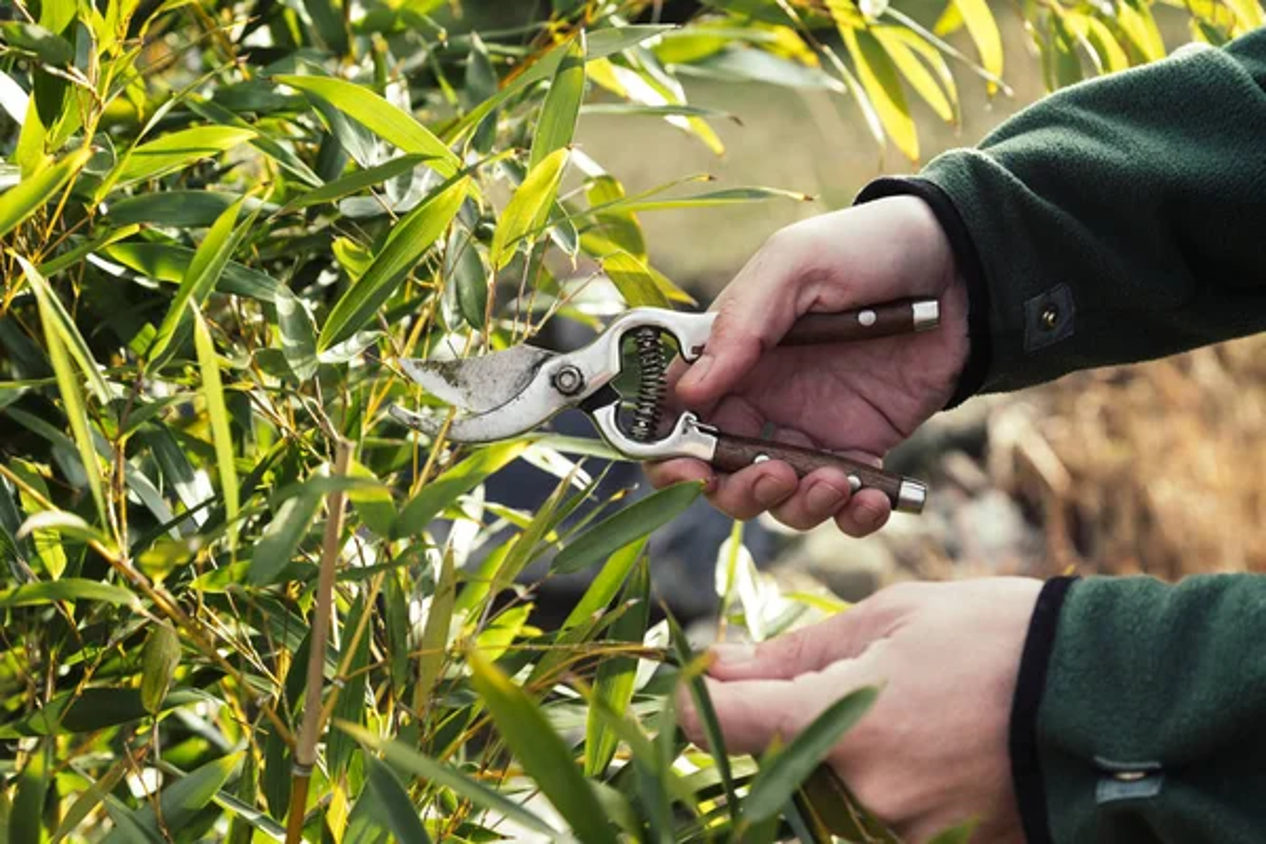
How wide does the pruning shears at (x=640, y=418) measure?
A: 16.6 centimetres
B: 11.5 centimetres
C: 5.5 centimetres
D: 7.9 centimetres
C
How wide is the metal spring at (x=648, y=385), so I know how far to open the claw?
1.1 centimetres
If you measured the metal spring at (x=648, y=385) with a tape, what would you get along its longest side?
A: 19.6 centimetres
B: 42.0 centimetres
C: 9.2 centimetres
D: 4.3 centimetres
D
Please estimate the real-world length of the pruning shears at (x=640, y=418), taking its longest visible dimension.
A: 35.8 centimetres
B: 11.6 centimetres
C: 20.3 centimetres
C
